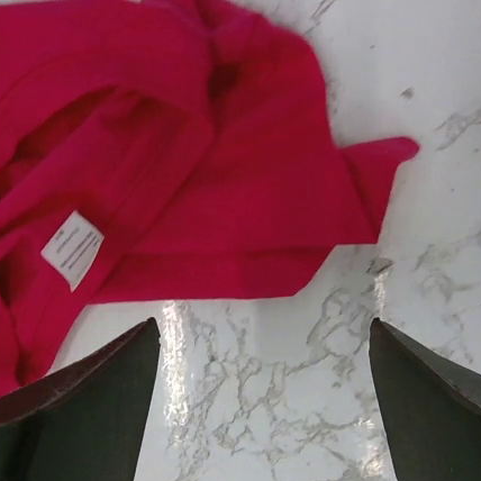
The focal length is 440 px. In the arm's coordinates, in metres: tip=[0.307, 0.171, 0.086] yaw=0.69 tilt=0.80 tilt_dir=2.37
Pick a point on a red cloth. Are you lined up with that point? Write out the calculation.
Red cloth: at (166, 120)
Where the gripper would land, going straight down: (280, 301)
Gap right in the image ≈ -0.045 m
Gap up in the image ≈ 0.082 m
Image right, in the arm's axes = (cos(yaw), sin(yaw)) = (cos(0.69), sin(0.69)) = (0.771, 0.637)
Image up, in the arm's axes = (-sin(yaw), cos(yaw)) = (-0.637, 0.771)
Move = gap right · image right + gap up · image up = -0.045 · (0.771, 0.637) + 0.082 · (-0.637, 0.771) = (-0.087, 0.035) m
New position = tip + move = (0.307, 0.171) + (-0.087, 0.035) = (0.220, 0.206) m
Length of the move = √((-0.087)² + 0.035²) = 0.094 m
Lined up (within 0.02 m)? 0.094 ≥ 0.02, so no
